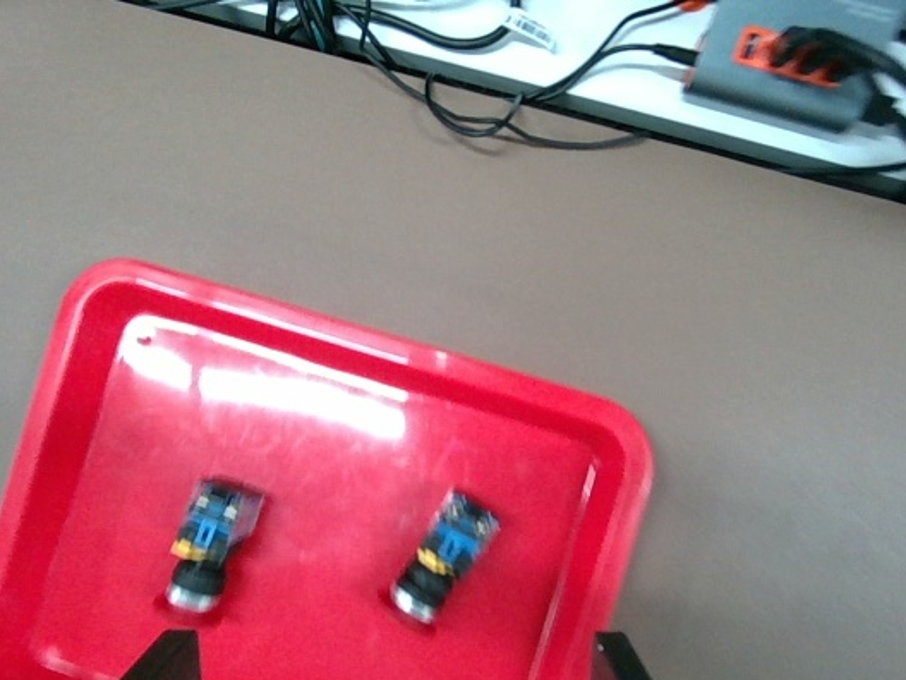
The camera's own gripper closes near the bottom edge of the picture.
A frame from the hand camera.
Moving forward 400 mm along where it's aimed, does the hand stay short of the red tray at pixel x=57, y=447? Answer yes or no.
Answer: no
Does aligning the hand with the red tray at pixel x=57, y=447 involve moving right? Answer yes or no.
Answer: no
